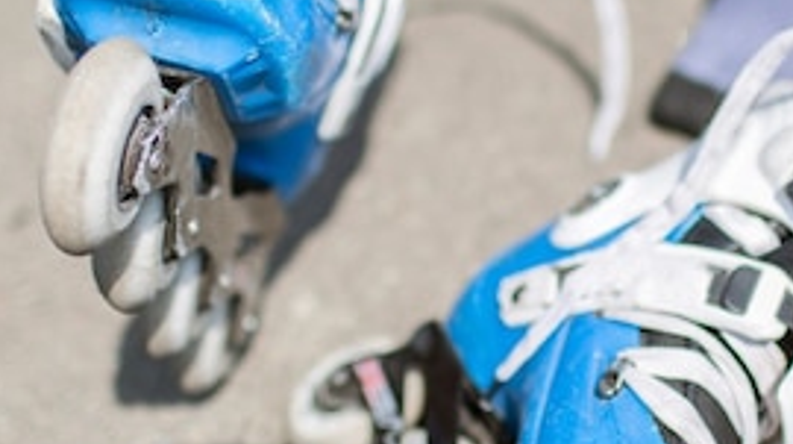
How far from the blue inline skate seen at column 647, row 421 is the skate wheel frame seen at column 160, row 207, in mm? 211
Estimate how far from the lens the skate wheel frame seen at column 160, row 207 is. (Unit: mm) 717
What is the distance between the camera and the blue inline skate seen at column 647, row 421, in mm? 693
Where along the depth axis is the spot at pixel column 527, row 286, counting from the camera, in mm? 770
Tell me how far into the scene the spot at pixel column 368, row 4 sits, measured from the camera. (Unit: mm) 803
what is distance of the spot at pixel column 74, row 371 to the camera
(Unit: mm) 883
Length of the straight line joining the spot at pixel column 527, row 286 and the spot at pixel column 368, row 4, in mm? 147
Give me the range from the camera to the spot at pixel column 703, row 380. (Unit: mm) 712
